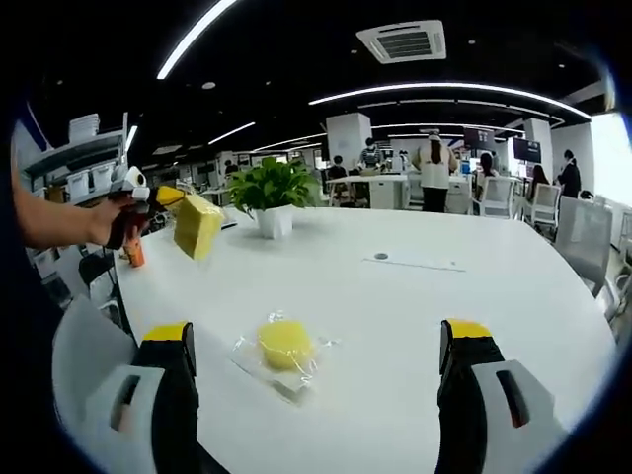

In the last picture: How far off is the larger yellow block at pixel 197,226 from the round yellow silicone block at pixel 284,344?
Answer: approximately 8.1 in
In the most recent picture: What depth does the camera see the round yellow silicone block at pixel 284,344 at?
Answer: approximately 10.2 in
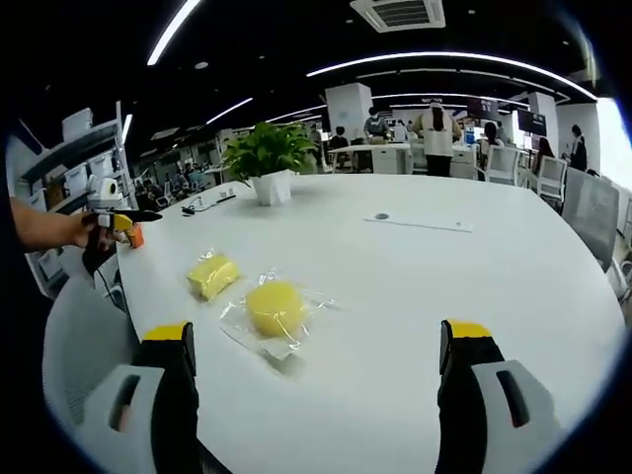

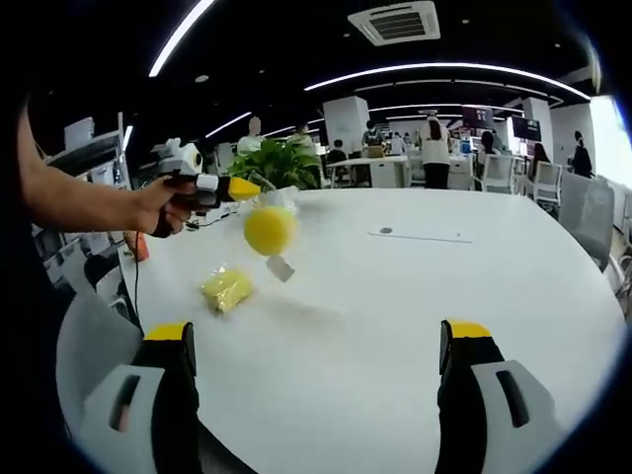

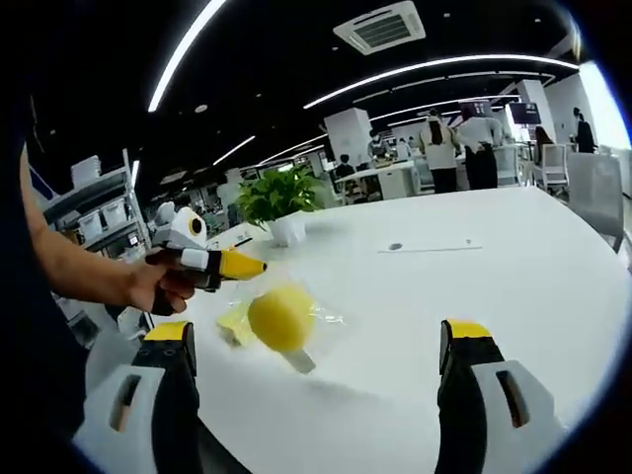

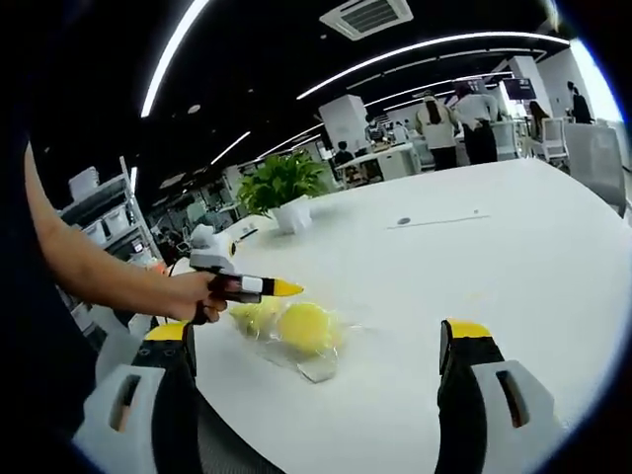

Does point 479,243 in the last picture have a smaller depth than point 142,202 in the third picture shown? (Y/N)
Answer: N
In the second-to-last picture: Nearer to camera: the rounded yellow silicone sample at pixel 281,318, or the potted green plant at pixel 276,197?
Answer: the rounded yellow silicone sample
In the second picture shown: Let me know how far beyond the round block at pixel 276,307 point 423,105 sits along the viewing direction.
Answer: approximately 184.6 in
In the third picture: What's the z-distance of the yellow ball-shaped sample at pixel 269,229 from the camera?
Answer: approximately 11.0 in
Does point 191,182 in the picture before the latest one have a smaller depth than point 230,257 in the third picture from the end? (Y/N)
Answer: N
